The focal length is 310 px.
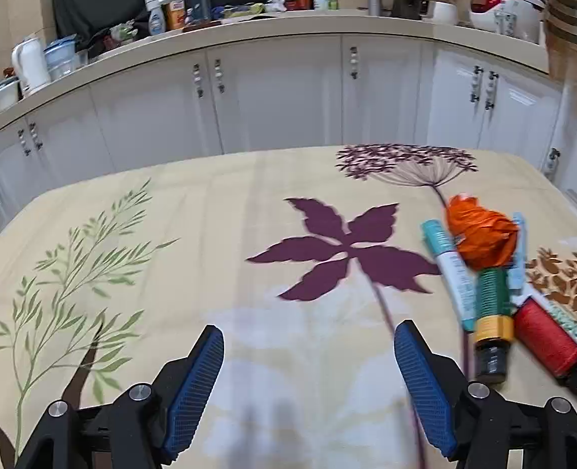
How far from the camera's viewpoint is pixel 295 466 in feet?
0.365

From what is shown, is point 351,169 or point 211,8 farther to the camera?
point 211,8

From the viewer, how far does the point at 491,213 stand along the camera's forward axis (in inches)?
6.90

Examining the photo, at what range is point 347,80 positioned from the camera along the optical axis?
0.947 metres

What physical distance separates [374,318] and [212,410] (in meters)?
0.105

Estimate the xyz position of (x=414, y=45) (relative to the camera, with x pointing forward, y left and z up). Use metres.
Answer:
(0.867, -0.425, 0.669)

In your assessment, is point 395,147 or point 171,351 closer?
point 171,351

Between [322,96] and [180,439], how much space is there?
106.4 centimetres

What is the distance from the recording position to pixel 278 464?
0.113 m

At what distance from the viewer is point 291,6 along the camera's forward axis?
1.207 metres

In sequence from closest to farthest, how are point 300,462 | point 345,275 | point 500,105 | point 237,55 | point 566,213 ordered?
1. point 300,462
2. point 345,275
3. point 566,213
4. point 500,105
5. point 237,55

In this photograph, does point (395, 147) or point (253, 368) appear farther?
point (395, 147)

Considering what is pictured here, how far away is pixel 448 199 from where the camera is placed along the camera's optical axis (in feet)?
0.843

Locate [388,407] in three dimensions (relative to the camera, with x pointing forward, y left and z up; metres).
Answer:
(0.129, -0.049, -0.085)

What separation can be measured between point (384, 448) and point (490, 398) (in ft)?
0.250

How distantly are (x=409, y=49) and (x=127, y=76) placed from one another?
0.958 meters

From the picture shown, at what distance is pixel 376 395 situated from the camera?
135 mm

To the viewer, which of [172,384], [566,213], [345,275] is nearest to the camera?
[172,384]

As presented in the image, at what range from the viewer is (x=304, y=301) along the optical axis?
18.7 centimetres

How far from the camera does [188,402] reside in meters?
0.076

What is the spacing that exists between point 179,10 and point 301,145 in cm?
95.7

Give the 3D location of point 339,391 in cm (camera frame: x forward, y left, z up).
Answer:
(14.0, -2.5, -7.9)

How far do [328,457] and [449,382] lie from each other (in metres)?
0.077
